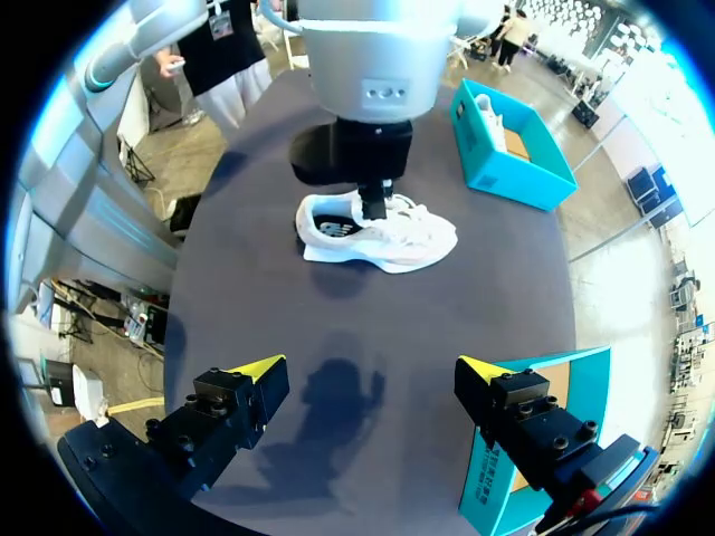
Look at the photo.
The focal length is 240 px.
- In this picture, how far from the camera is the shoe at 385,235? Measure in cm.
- 34.7 centimeters.
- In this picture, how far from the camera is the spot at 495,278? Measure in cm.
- 45.6 centimeters.
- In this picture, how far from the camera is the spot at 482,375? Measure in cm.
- 8.8 centimeters.
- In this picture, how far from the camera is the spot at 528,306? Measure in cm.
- 44.7 centimeters.
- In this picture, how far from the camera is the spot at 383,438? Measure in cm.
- 34.1 centimeters.
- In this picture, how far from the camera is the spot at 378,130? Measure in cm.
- 16.3 centimeters.
